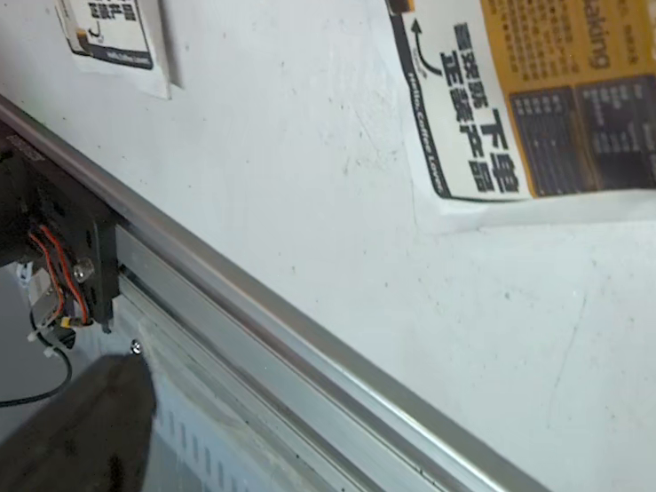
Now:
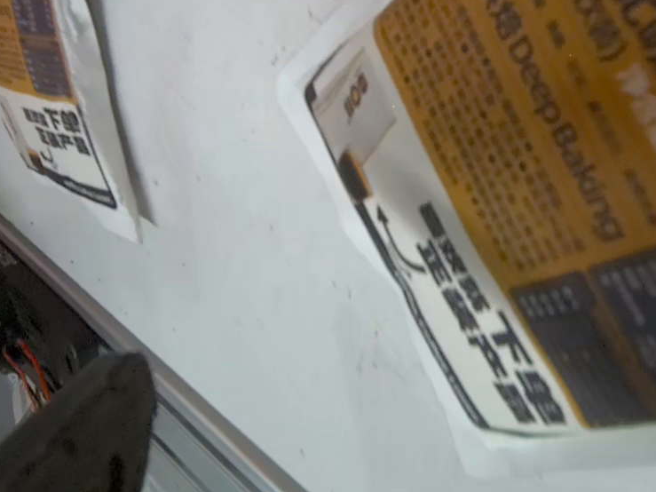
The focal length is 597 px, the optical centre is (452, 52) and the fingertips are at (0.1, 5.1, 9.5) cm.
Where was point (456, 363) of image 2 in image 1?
[441, 146]
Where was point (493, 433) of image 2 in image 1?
[451, 201]
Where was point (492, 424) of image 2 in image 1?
[454, 193]
